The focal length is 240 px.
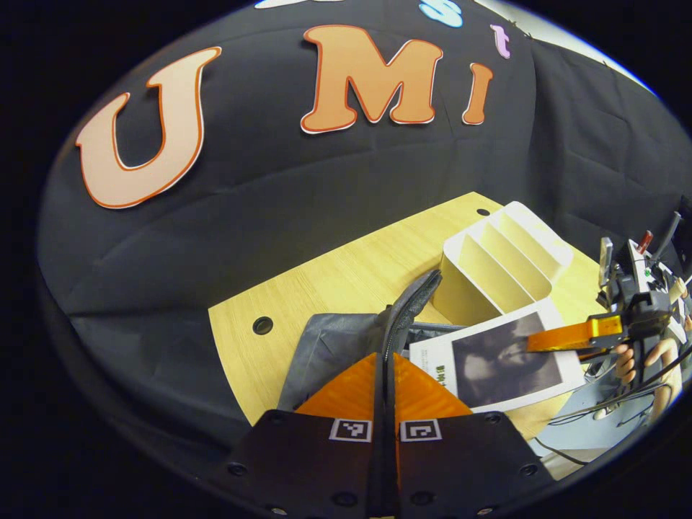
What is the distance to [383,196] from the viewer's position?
2.147 ft

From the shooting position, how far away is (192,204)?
14.49 inches

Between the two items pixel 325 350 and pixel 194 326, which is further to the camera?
pixel 194 326

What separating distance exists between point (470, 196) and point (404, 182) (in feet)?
1.453

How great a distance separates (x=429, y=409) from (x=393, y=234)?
696 mm

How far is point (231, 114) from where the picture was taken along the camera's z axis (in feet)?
0.947

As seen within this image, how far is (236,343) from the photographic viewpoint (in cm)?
49.9

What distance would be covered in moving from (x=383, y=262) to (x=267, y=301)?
34.5cm

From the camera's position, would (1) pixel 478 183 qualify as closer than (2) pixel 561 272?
No

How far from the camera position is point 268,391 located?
0.397 m

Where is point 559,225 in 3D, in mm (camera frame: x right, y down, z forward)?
(1231, -243, 905)

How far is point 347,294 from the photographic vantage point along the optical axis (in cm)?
58.0

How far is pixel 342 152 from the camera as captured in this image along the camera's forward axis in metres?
0.476

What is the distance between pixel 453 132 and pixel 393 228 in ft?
1.428

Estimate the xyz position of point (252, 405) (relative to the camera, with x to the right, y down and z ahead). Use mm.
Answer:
(-216, 348, 371)

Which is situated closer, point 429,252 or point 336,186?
point 336,186

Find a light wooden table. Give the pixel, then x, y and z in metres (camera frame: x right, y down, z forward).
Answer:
[323,288], at (-0.061, 0.087, 0.603)

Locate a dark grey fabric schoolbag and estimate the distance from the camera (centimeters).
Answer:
(323, 346), 44.2 centimeters

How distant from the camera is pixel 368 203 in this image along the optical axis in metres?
0.643
